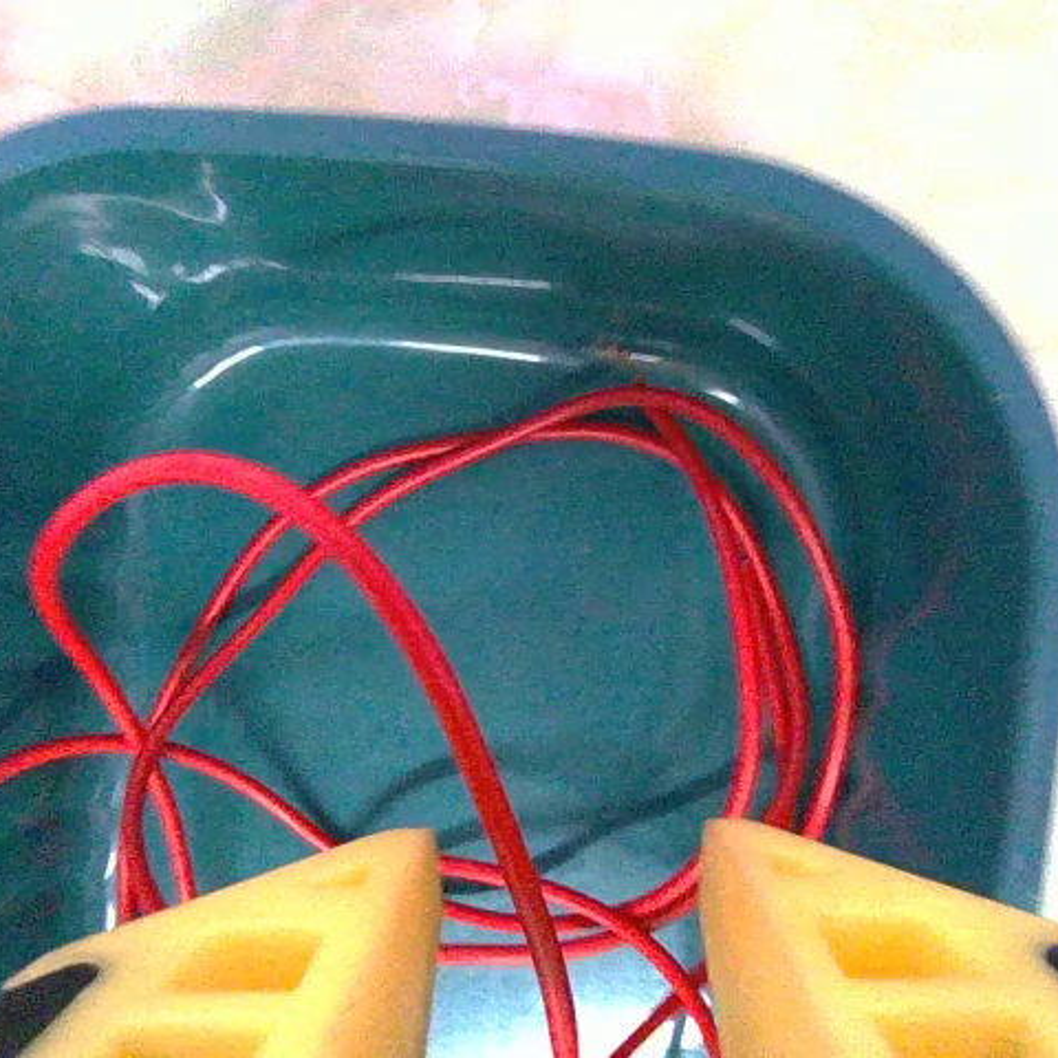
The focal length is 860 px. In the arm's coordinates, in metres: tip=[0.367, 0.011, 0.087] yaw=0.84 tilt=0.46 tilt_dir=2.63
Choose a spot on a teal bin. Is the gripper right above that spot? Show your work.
Teal bin: at (292, 292)
Spot straight below the gripper: (609, 727)
Offset right in the picture ≈ -0.052 m
Offset up in the picture ≈ 0.081 m
Picture right, in the arm's axes = (cos(yaw), sin(yaw)) = (cos(0.84), sin(0.84)) = (0.667, 0.745)
Picture up, in the arm's axes = (-sin(yaw), cos(yaw)) = (-0.745, 0.667)
Move = offset right · picture right + offset up · picture up = -0.052 · (0.667, 0.745) + 0.081 · (-0.745, 0.667) = (-0.095, 0.015) m
Target = tip + move = (0.367, 0.011) + (-0.095, 0.015) = (0.272, 0.026) m
Length of the move = √((-0.095)² + 0.015²) = 0.096 m
Lined up (within 0.02 m)? 0.096 ≥ 0.02, so no
